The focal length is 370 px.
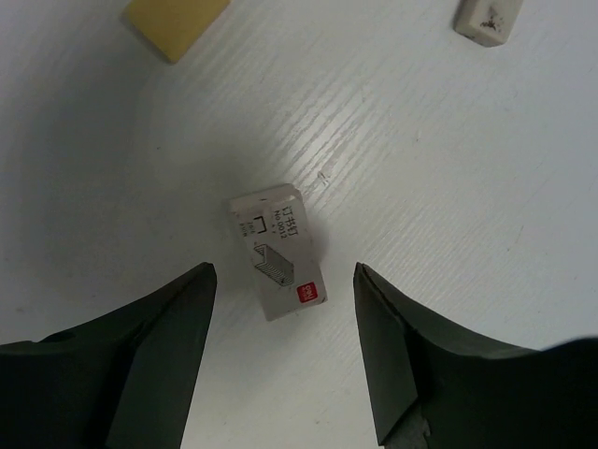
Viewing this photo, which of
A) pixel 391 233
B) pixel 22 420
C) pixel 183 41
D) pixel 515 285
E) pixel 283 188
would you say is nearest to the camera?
pixel 22 420

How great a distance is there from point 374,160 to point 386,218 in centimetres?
2.9

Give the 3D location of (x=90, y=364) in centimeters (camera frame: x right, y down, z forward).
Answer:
(-3.6, 2.3, 6.2)

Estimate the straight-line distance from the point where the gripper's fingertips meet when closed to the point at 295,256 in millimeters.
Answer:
12

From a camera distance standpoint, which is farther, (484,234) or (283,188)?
(484,234)

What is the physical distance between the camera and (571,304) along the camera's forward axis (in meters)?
0.221

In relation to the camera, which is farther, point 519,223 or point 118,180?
point 519,223

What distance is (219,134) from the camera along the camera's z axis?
15.3 centimetres

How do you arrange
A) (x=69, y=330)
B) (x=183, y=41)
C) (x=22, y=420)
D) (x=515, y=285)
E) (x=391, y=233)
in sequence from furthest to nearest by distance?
(x=515, y=285)
(x=391, y=233)
(x=183, y=41)
(x=69, y=330)
(x=22, y=420)

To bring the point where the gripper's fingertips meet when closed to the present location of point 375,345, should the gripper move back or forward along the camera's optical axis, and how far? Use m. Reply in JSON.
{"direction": "back", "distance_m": 0.038}

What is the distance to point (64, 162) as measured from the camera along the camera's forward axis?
0.144 metres

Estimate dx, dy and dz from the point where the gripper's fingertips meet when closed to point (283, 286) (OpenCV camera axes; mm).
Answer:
(-1, 8, 13)

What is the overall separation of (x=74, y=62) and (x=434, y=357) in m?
0.155

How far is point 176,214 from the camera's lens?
15.9cm

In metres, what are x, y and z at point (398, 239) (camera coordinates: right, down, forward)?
(0.050, 0.005, 0.184)

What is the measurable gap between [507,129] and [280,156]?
114 millimetres

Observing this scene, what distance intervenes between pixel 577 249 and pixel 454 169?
0.099 meters

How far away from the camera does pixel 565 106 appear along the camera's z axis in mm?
181

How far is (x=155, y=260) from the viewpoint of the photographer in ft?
0.534

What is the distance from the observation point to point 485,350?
6.5 centimetres

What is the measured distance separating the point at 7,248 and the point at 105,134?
6.3 centimetres

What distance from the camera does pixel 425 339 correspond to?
0.075m

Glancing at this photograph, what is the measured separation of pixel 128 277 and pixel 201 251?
0.034 m

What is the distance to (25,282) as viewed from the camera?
15.4 cm

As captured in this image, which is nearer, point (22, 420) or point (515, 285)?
point (22, 420)

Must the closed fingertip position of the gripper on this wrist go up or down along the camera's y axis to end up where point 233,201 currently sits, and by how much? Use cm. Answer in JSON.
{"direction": "up", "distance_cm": 2.9}

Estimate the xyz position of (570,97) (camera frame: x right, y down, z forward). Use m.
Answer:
(0.135, -0.066, 0.180)
